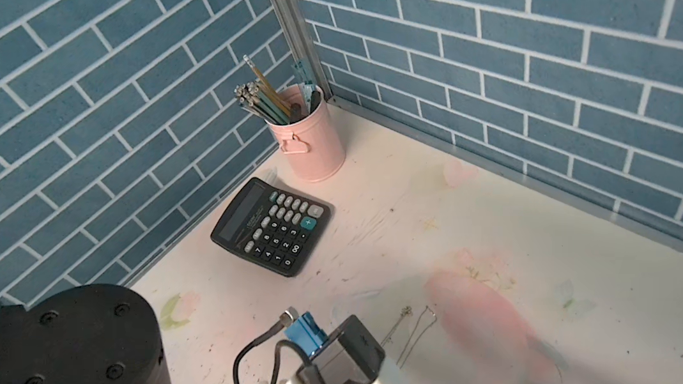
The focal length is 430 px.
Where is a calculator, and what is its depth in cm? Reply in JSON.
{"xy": [270, 226], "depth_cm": 63.8}
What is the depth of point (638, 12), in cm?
37.7
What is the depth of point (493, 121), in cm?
59.4
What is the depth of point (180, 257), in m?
0.682
